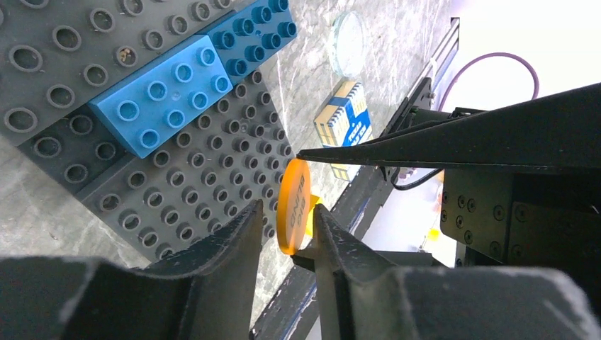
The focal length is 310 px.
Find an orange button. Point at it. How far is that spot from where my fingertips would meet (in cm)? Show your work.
Where the fingertips would meet: at (287, 207), depth ≈ 14.9 cm
Orange button: at (295, 190), depth ≈ 14.4 cm
Forward = object depth - fingertip depth = 14.4 - 14.9 = -0.5 cm
Right of the fingertips ≈ 0.4 cm
Down from the fingertips ≈ -0.9 cm
Total distance = √(forward² + right² + down²) = √((-0.5)² + 0.4² + (-0.9)²) = 1.1 cm
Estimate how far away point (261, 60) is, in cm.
18.2
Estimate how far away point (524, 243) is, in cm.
10.9
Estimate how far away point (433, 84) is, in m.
0.563
